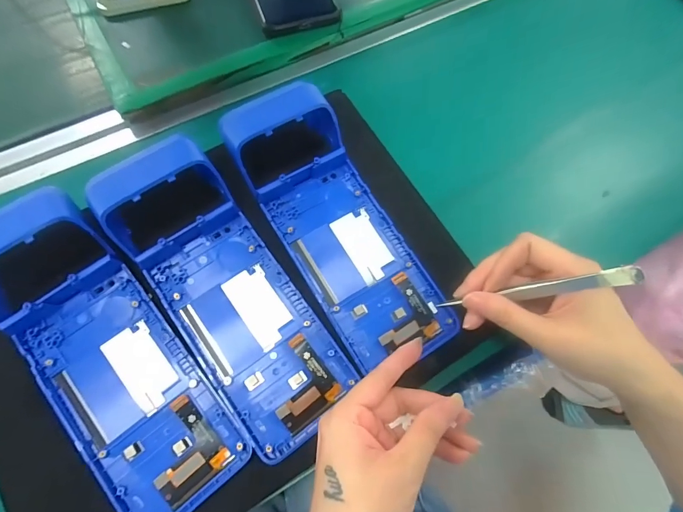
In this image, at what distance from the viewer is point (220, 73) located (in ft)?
1.114

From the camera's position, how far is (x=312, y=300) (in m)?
0.270

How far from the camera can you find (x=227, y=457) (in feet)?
0.781

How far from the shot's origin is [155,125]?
1.064 feet

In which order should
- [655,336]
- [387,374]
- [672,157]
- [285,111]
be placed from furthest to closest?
[655,336] > [672,157] > [285,111] > [387,374]

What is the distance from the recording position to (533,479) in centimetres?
102.0

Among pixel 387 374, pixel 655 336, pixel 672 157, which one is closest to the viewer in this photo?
pixel 387 374

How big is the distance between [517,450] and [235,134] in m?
1.159

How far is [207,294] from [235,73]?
207 mm

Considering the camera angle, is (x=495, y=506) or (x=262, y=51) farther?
(x=495, y=506)

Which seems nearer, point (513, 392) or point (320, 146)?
point (320, 146)

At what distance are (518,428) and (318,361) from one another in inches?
40.57

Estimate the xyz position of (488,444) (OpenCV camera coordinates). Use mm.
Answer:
(435, 556, 1104)

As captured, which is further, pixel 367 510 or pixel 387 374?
pixel 387 374

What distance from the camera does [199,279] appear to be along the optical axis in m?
0.271

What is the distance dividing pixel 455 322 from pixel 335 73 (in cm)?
26.8

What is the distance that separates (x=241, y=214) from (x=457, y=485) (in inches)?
47.19

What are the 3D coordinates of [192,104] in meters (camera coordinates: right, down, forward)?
(-0.133, -0.135, 0.333)

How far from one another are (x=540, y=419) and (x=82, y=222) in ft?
3.736

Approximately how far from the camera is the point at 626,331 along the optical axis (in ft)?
0.734

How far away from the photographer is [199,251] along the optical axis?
0.278m

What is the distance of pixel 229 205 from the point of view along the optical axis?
273 millimetres

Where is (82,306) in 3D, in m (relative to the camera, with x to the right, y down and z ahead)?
(-0.180, 0.035, 0.260)
